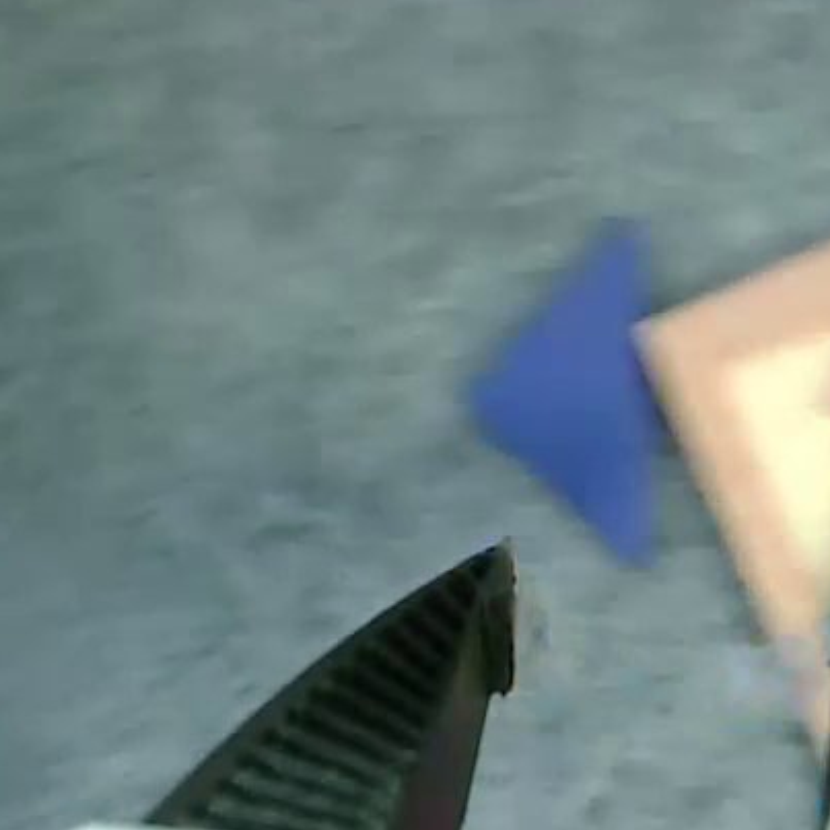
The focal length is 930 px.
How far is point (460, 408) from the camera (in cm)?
18.4
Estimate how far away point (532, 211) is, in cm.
17.7
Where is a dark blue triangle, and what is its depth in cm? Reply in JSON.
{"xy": [563, 400], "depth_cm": 17.2}
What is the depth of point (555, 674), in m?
0.188
